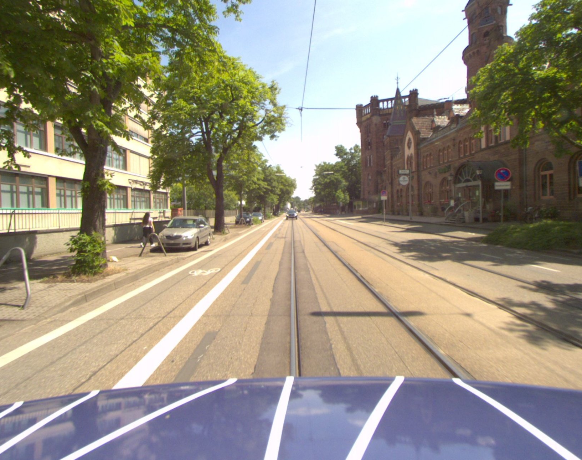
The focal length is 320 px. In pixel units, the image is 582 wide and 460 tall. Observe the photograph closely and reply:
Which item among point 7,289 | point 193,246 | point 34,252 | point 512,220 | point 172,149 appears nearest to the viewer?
point 7,289

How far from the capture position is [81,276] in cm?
749

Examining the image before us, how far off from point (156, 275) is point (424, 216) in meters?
32.3

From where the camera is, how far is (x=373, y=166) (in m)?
65.0

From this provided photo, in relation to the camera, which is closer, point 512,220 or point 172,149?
point 172,149

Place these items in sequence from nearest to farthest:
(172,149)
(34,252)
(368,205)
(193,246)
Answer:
1. (34,252)
2. (193,246)
3. (172,149)
4. (368,205)

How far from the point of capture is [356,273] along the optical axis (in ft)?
27.9

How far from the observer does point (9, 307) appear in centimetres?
613

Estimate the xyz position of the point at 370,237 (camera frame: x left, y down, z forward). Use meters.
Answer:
(-4.54, 0.38, 18.43)

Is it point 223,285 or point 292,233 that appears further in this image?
point 292,233

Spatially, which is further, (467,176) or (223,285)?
(467,176)

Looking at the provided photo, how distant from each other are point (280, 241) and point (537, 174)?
16.4m

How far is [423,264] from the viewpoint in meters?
9.55

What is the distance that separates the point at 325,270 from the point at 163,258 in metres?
7.00

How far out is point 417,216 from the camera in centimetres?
3735

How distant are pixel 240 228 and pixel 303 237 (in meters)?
12.8

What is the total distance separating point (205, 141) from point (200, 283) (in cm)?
1612

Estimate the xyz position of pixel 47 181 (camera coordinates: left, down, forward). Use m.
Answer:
(18.04, -3.61, 23.89)

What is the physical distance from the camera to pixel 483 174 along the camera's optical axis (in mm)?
21548

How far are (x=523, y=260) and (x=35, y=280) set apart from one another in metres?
13.6

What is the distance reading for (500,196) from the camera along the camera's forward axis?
76.0 feet

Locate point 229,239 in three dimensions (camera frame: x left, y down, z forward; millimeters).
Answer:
(3833, 556, 20432)

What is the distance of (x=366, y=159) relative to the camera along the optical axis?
67.6 meters
